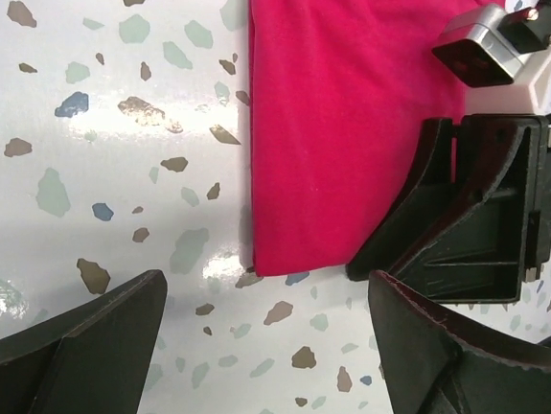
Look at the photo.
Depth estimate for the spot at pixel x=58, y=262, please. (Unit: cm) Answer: 17.0 centimeters
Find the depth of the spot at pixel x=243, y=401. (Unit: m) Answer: 0.218 meters
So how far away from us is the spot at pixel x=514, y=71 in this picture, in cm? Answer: 20.6 centimeters
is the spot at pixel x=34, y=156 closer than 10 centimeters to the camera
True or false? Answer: false
